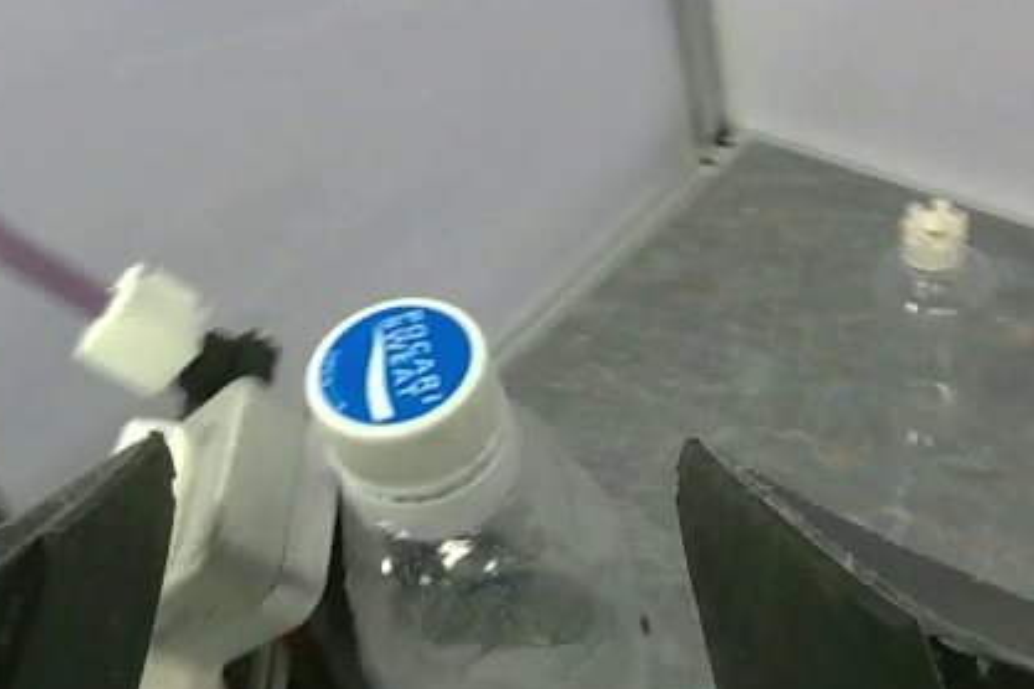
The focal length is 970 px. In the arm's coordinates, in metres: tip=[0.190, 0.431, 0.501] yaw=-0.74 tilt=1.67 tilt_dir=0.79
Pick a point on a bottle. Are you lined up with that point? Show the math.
Bottle: at (494, 601)
Where the gripper would land if lowered straight down: (424, 464)
Gap right in the image ≈ 0.000 m
Gap up in the image ≈ -0.001 m
Image right, in the arm's axes = (cos(yaw), sin(yaw)) = (cos(-0.74), sin(-0.74)) = (0.738, -0.674)
Image up, in the arm's axes = (-sin(yaw), cos(yaw)) = (0.674, 0.738)
Move = gap right · image right + gap up · image up = 0.000 · (0.738, -0.674) + (-0.001) · (0.674, 0.738) = (-0.001, -0.001) m
New position = tip + move = (0.190, 0.431) + (-0.001, -0.001) = (0.189, 0.430) m
Distance to move = √((-0.001)² + (-0.001)²) = 0.001 m
Lined up (within 0.02 m)? 0.001 < 0.02, so yes
